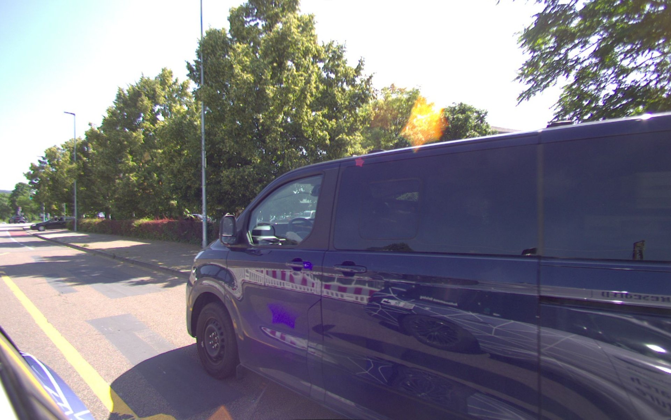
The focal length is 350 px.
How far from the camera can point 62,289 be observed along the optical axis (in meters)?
7.26

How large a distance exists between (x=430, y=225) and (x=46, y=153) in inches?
2168

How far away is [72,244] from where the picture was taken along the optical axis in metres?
18.6

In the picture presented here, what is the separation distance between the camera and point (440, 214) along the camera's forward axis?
6.03 ft

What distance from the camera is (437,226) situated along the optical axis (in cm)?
180

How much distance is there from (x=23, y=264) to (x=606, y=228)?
48.6 ft

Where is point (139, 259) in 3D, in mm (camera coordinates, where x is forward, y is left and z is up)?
(11658, 6368, -1635)

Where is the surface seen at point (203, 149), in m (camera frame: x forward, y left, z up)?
(13.92, 5.06, 2.28)

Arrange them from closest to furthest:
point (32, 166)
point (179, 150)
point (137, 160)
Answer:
1. point (179, 150)
2. point (137, 160)
3. point (32, 166)

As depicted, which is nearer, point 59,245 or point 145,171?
point 59,245

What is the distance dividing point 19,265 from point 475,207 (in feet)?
47.1

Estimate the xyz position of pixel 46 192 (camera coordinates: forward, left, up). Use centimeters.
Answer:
(4139, 3367, 187)

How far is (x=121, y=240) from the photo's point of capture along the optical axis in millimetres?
19627

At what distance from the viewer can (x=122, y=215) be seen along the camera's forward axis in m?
26.6

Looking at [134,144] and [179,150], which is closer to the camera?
[179,150]

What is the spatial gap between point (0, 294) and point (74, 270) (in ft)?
11.1

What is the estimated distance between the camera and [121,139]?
71.6 ft

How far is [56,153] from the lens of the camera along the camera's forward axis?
42650 mm

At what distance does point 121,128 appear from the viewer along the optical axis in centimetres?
2281

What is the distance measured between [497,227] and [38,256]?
17598mm

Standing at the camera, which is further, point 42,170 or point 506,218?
point 42,170

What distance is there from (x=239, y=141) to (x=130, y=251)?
260 inches

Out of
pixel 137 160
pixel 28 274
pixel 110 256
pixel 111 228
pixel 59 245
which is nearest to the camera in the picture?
pixel 28 274
